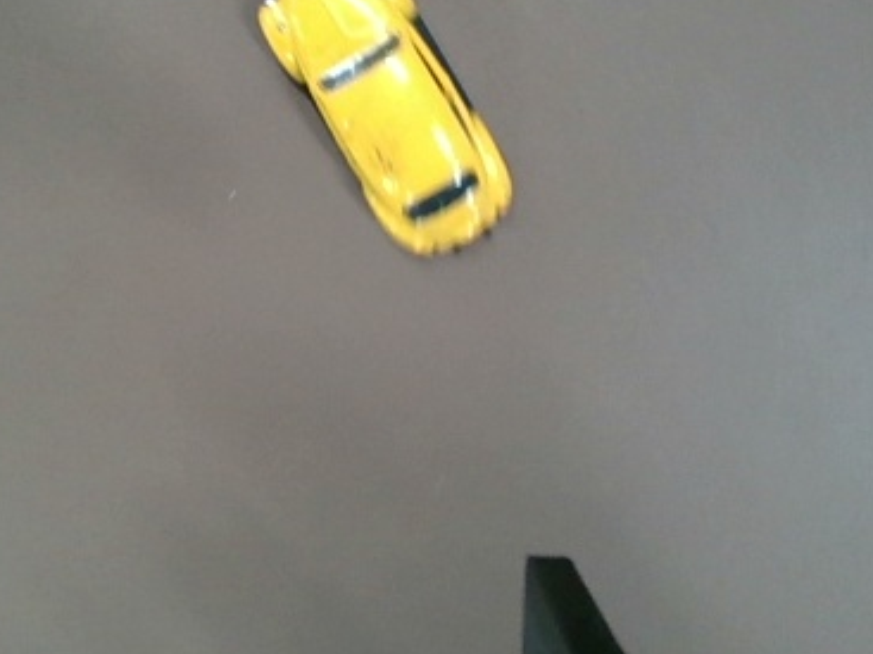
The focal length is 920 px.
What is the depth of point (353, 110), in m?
0.29
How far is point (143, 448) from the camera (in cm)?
35.4
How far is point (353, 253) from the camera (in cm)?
33.1
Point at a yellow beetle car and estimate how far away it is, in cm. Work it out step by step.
Pixel: (346, 32)
Edges: (332, 132), (446, 64)
Span in the image = sqrt((446 - 332)^2 + (132 - 64)^2) = 133 px
Actual span: about 4.3 cm
Depth = focal length * actual span / span in the image = 920 * 4.3 / 133 = 29.7 cm
